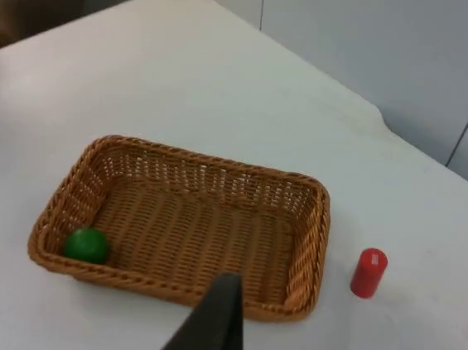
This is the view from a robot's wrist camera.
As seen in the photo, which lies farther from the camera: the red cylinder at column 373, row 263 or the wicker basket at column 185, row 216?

The wicker basket is farther.

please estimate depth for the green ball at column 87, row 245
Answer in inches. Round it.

About 21 inches from the camera.

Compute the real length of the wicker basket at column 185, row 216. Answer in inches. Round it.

close to 12 inches

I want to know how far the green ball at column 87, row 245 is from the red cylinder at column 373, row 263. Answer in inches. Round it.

Somewhere around 12 inches.

